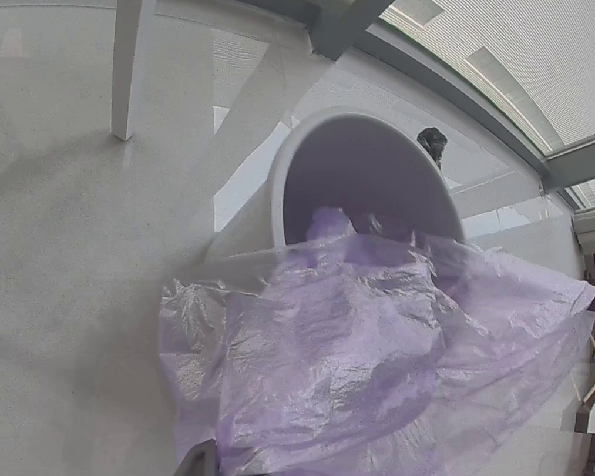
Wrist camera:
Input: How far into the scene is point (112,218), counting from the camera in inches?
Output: 13.1 inches
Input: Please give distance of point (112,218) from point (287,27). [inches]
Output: 21.9 inches
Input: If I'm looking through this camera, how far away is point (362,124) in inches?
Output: 10.8 inches
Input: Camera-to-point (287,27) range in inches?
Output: 24.2 inches
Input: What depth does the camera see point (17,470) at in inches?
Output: 7.2 inches
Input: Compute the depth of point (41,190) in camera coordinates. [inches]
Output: 11.5 inches
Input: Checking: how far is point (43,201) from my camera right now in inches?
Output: 11.4 inches
